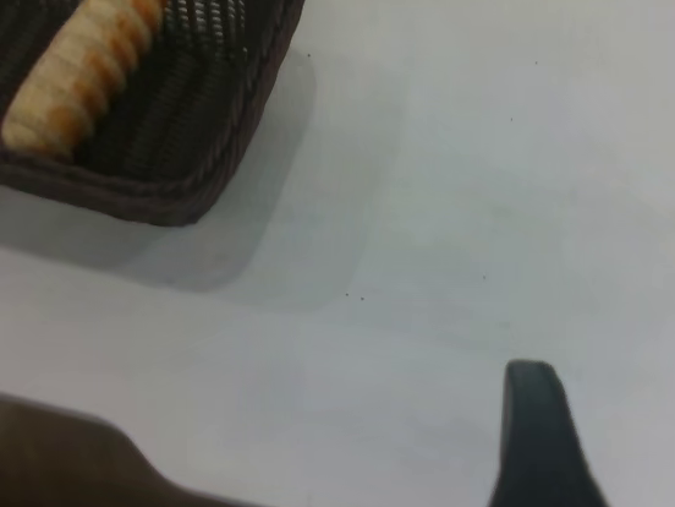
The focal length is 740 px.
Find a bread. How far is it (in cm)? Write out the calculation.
Position in the image: (82, 70)
Edge pixels: (54, 38), (124, 85)
Size in the image = sqrt((124 - 54)^2 + (85 - 38)^2) = 84 px
Real size ≈ 4.9 cm
Depth = focal length * real size / size in the image = 740 * 4.9 / 84 = 43.2 cm
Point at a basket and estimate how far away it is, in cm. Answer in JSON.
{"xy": [166, 148], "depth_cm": 48.6}
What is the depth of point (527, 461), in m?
0.094
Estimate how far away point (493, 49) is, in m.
0.563
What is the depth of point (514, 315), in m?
0.462
